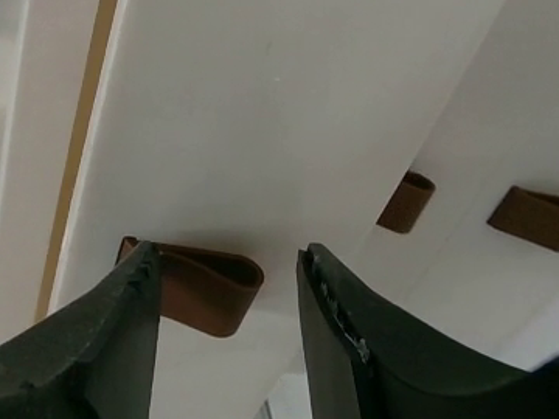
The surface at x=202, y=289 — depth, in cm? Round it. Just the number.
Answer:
16
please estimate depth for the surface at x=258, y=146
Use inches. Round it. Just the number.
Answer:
6
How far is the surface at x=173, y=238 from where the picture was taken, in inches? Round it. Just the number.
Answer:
7
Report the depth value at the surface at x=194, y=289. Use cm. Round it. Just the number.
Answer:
16
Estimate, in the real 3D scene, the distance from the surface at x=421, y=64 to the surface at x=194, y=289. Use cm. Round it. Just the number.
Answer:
8
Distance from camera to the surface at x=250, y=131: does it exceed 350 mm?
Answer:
No
